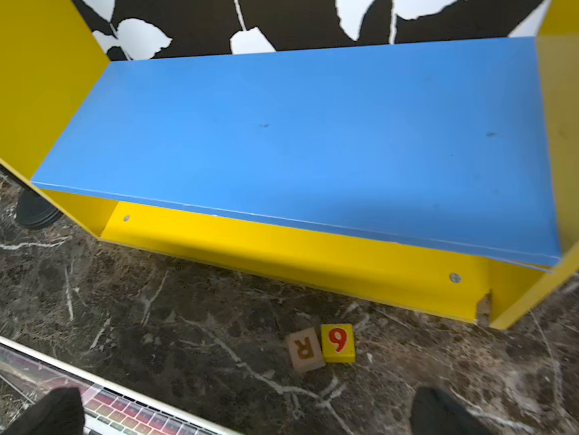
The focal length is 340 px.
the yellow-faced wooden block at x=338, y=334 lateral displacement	Right: 0.09 meters.
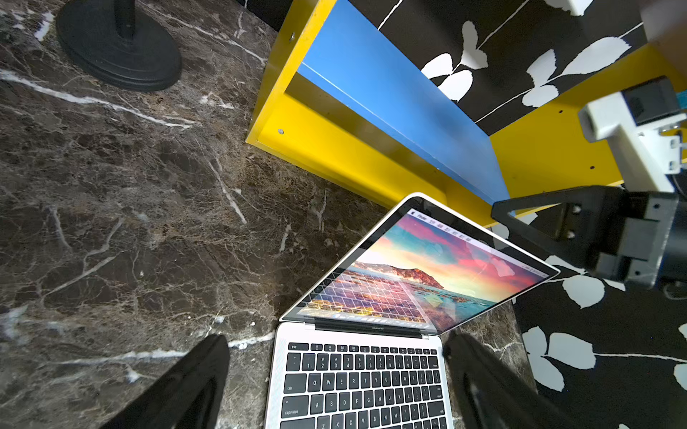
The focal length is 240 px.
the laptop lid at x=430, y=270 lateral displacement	Right: 0.09 meters.
